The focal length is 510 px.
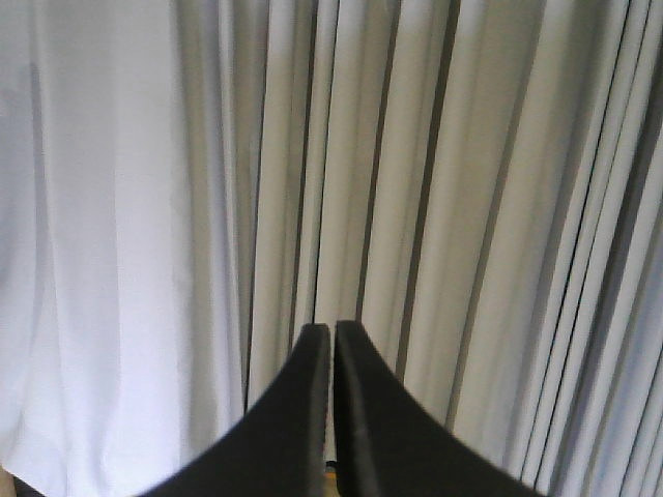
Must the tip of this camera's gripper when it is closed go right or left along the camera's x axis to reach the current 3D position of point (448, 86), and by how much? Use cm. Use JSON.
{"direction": "right", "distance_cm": 21.7}

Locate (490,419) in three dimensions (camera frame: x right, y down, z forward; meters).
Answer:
(0.376, 0.452, 1.232)

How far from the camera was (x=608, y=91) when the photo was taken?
0.943m

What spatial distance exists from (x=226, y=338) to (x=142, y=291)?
222mm

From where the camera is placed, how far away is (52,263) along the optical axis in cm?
96.5

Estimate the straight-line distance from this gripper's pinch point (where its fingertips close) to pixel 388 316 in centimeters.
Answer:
103.8

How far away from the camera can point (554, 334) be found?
1.125 m

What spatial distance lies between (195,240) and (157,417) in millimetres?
377

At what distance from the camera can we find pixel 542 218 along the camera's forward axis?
3.569 feet

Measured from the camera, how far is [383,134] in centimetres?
101.1

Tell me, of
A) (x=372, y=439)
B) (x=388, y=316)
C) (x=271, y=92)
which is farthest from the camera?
(x=388, y=316)

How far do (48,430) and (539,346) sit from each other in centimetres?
104.8

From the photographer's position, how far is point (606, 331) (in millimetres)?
1111

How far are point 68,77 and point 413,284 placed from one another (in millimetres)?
789

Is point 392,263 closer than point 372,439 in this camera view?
No

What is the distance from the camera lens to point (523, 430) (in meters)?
1.188

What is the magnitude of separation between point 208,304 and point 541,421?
31.17 inches

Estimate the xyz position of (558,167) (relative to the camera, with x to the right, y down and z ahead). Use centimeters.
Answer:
(45.5, -12.9, 103.9)

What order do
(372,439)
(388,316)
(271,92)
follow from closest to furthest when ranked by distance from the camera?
1. (372,439)
2. (271,92)
3. (388,316)

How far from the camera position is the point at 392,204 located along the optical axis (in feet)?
3.423

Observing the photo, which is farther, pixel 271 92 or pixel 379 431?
pixel 271 92

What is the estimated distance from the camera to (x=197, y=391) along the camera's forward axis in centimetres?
109.8

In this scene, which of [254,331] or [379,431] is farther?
[254,331]

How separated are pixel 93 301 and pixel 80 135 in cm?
32.1

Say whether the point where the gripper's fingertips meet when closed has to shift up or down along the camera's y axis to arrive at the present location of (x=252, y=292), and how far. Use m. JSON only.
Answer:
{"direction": "down", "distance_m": 0.105}

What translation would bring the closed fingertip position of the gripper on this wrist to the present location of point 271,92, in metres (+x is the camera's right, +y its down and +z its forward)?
(-0.117, -0.296, 0.860)

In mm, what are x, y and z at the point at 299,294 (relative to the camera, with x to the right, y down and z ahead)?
(-72, 138, 1114)
